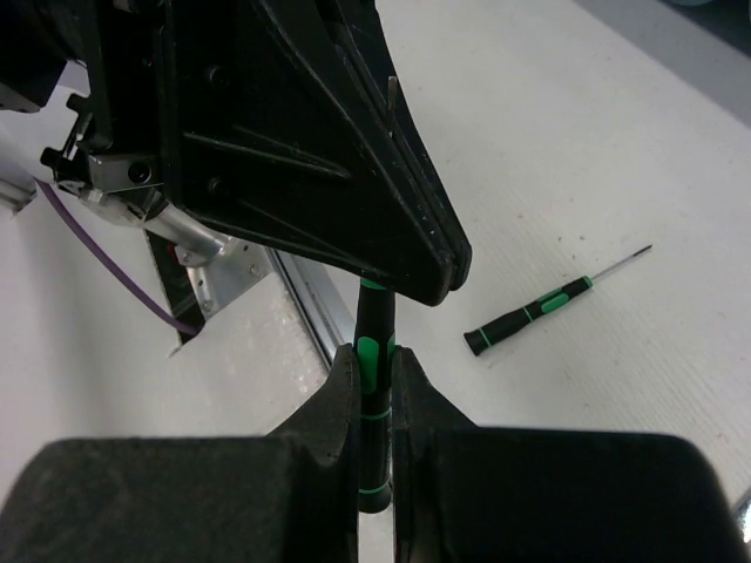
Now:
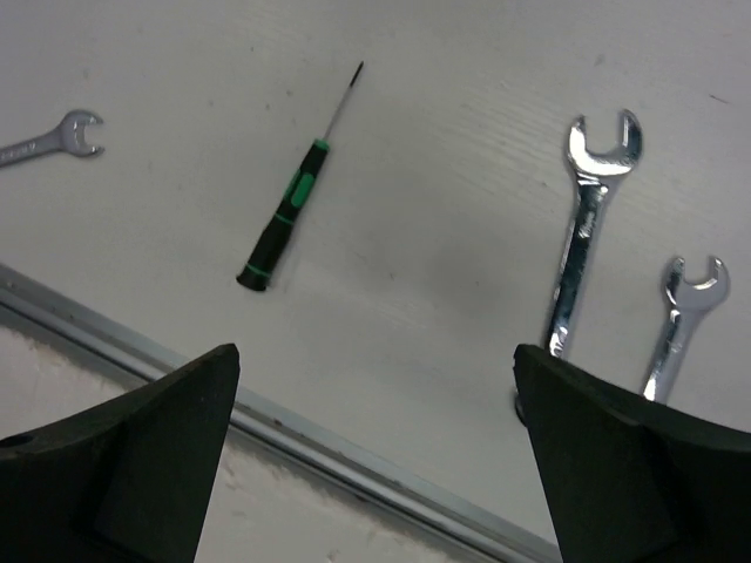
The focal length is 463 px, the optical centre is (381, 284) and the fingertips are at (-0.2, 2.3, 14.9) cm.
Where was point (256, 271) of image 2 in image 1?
[484, 337]
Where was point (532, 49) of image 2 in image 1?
out of view
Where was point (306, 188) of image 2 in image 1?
[558, 303]
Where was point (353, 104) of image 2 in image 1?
[627, 268]
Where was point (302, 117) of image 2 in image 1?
[582, 257]
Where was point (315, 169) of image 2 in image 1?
[572, 294]
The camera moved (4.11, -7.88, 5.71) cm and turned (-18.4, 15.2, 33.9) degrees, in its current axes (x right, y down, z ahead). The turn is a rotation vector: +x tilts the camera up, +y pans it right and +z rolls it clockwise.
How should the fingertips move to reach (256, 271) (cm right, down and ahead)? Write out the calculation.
Same point in image 1: (484, 337)
Lens distortion: small
Corrected for the turn = (484, 337) rotated by (18.4, -15.2, -33.9) degrees = (335, 163)
Shift in y = 163 − 271 = -108 px
Pixels from centre = 163 − 284 = -121 px
Depth = (focal length × move down − pixels from centre × move ahead) / shift = (463 × (-7.88) − (-121) × 5.71) / (-108) = (-3648.44 − (-690.91)) / (-108) = -2957.53 / (-108) = 27.4 cm
Right of the camera = (x − centre x) × depth / focal length = (256 − 381) × 27.4 / 463 = -7.4 cm
Down from the camera = (y − centre y) × depth / focal length = (271 − 284) × 27.4 / 463 = -0.8 cm
Offset = (right, down, depth) − fingertips = (-7.4, -0.8, 27.4) − (-0.2, 2.3, 14.9) = (-7.2, -3.1, 12.5) cm
Would the fingertips close on that exact spot? no
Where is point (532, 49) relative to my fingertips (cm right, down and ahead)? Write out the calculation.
Same point in image 1: out of view, so can't triangulate
Depth ≈ 24.3 cm
Right of the camera ≈ 8.0 cm
Down from the camera ≈ -12.5 cm
Offset = (right, down, depth) − fingertips = (8.0, -12.5, 24.3) − (-0.2, 2.3, 14.9) = (8.2, -14.8, 9.4) cm
Would the fingertips close on that exact spot? no
